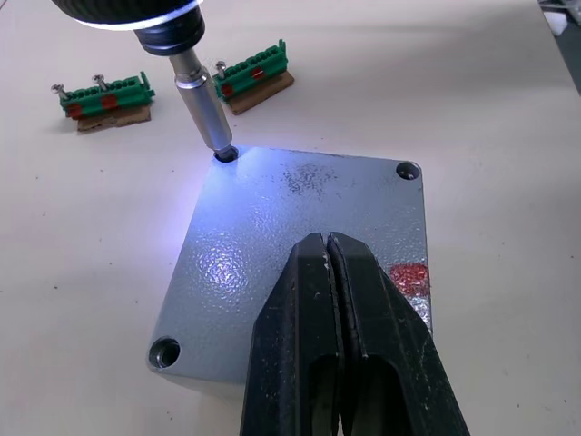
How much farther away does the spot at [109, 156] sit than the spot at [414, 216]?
3.3 inches
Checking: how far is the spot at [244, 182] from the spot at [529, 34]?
10.4 inches
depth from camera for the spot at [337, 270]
3.3 inches
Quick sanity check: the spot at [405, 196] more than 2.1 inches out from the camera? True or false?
true
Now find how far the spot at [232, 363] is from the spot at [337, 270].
1.4 inches
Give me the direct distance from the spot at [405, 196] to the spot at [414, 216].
0.3 inches
